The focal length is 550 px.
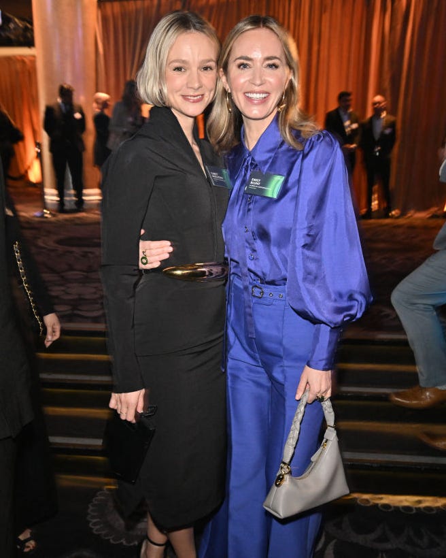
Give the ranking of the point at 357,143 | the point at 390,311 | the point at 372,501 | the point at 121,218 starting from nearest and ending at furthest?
the point at 121,218 < the point at 372,501 < the point at 390,311 < the point at 357,143

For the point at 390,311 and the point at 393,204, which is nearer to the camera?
the point at 390,311

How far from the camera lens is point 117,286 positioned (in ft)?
5.17

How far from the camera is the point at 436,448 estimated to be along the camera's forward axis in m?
2.82

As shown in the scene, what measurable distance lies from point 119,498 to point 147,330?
641 millimetres

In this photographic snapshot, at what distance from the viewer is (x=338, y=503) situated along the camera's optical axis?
251cm

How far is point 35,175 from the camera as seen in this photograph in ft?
40.5

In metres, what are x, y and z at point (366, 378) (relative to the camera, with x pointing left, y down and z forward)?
(-0.88, 0.61, 3.39)

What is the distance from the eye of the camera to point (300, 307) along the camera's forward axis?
157cm

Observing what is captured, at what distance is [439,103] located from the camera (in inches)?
340

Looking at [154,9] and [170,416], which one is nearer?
[170,416]

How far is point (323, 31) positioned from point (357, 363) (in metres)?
6.74

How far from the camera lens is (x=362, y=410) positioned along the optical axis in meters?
3.16

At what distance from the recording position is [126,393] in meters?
1.63

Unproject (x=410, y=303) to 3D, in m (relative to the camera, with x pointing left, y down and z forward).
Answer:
(-1.01, 0.13, 2.95)

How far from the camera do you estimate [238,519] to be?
1849 millimetres

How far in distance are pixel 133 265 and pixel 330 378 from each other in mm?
660

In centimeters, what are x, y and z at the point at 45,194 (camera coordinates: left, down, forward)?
(287, -136, 888)

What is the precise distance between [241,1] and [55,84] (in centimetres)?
322

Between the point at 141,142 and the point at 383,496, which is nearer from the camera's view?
the point at 141,142

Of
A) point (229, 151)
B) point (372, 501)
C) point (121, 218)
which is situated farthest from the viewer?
point (372, 501)

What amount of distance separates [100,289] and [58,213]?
13.8 ft

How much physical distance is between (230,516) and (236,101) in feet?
4.45
